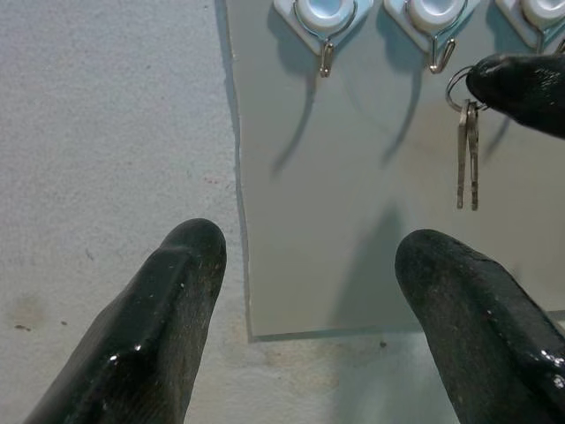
Input: Which is at a greater distance from the camera, the surface at <199, 187> or the surface at <418, 271>? Reply in plain English.
Output: the surface at <199, 187>
Input: What distance is the surface at <24, 229> from the camera at? Roughly is fine. Reply in plain English.
Output: Roughly 22 cm.
Input: Estimate how far the surface at <199, 187> lies from the surface at <353, 333> in the physical scene. Roughly is fine. Reply in plain English.
Output: Roughly 15 cm in a straight line.
Input: For this photo, is the surface at <460, 14> or the surface at <344, 371> closer to the camera? Reply in plain English.
Output: It's the surface at <460, 14>.
